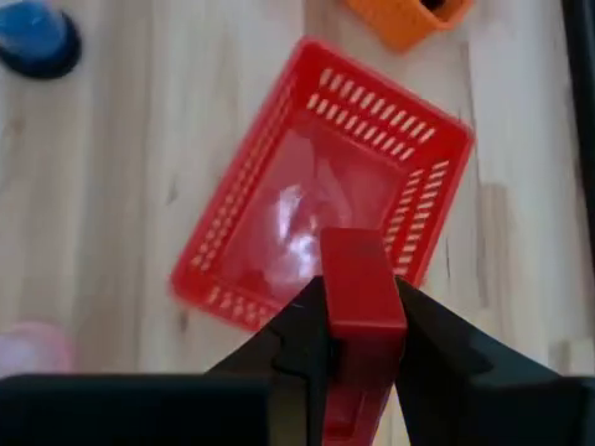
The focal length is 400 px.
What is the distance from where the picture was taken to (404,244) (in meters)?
0.235

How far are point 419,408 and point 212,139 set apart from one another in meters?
0.214

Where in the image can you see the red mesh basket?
(332, 186)

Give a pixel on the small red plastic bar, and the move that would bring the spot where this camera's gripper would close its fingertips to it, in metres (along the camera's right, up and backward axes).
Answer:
(360, 297), offset (-0.003, 0.003, 0.022)

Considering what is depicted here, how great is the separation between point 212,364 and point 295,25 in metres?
0.229

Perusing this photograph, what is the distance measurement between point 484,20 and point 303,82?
179 millimetres

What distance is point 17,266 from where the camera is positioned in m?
0.225

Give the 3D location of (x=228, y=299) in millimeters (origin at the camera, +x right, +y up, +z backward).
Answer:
(-34, -38, -201)

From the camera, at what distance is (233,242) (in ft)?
0.812

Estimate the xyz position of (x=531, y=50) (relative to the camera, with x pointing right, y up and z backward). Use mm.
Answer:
(192, 142, -318)

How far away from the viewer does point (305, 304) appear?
8.7cm

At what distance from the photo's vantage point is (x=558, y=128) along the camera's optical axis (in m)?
0.312

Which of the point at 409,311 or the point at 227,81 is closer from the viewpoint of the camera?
the point at 409,311

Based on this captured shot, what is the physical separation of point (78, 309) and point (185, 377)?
22.2 centimetres

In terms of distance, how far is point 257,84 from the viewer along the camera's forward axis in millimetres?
267

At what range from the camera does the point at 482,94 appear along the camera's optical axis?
302mm

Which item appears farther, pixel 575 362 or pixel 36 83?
pixel 575 362

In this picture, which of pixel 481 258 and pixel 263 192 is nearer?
pixel 263 192

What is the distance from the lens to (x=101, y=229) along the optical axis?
0.235m
